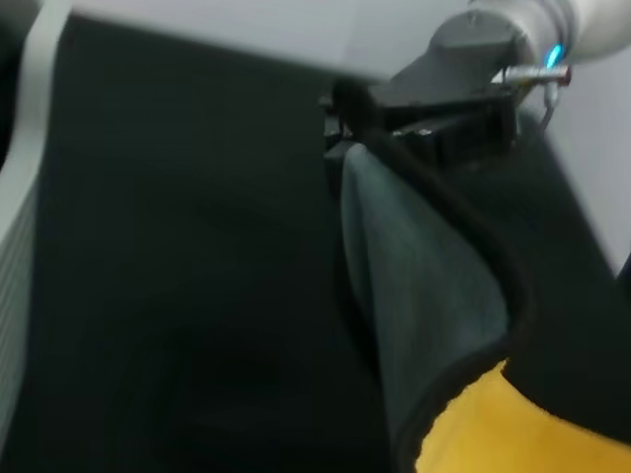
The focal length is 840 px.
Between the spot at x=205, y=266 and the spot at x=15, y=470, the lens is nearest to the spot at x=15, y=470.
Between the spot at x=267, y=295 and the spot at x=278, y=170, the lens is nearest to the spot at x=267, y=295.
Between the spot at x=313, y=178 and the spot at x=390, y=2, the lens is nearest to the spot at x=313, y=178.
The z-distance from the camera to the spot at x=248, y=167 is 65.2 cm.
